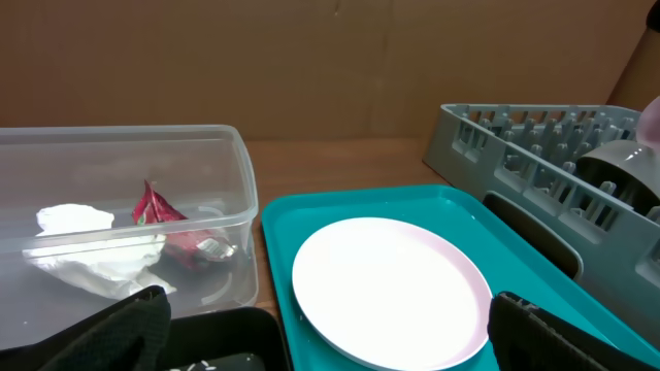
Gripper tips nearest to the red wrapper near (155, 206) or the white napkin near (89, 242)?

The white napkin.

What is the forward (approach-axis) distance from the jaw tips to the round white plate near (390, 289)?

~17.6 cm.

